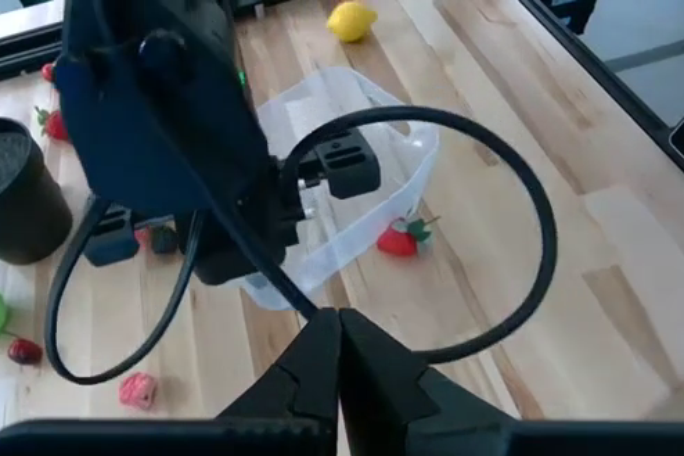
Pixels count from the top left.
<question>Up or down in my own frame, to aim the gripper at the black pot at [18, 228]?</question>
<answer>down</answer>
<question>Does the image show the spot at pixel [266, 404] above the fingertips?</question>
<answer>no</answer>
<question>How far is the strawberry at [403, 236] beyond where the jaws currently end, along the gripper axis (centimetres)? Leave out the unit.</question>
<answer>25.9</answer>
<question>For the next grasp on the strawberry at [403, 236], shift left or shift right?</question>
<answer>right</answer>
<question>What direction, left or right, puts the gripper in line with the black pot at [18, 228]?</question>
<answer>left</answer>
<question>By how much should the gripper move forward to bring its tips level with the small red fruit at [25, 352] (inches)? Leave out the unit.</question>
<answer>8.5</answer>
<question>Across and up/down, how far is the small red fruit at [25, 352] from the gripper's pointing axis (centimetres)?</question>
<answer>left: 23.8 and down: 14.4</answer>
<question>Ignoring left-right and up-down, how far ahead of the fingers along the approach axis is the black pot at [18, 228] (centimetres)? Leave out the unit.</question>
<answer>27.2</answer>
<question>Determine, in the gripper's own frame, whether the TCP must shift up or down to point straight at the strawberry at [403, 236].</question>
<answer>down</answer>
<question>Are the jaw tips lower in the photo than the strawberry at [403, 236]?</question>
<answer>yes</answer>
